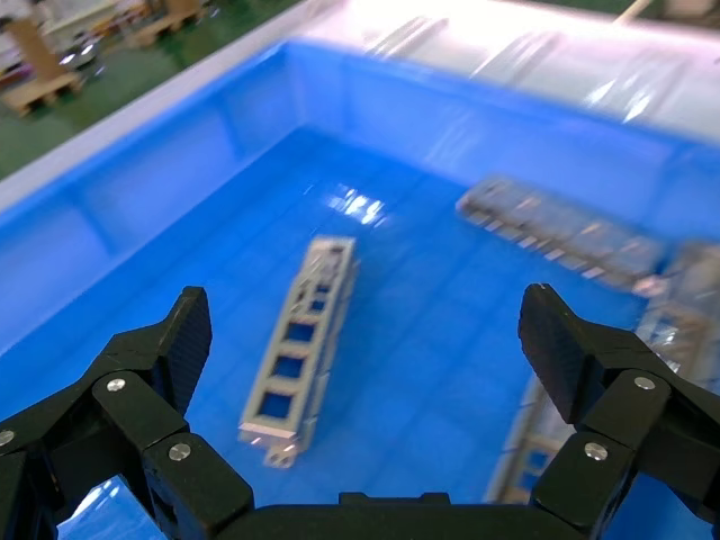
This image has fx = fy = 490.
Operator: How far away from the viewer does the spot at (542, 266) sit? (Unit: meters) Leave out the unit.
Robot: 0.295
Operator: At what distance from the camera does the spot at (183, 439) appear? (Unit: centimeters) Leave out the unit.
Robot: 8.7
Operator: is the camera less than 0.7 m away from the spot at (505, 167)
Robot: Yes
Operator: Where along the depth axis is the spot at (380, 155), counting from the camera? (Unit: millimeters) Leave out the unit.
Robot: 385
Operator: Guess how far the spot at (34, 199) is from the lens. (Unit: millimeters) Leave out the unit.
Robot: 280
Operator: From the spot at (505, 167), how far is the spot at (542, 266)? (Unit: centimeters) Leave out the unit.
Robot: 7.4
